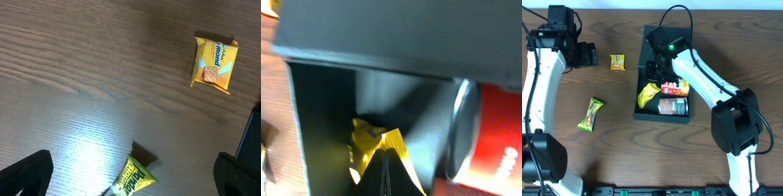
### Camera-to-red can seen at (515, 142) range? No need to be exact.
8 cm.

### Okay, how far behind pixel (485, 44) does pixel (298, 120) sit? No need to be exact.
3 cm.

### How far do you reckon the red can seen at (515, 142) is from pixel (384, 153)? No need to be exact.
6 cm.

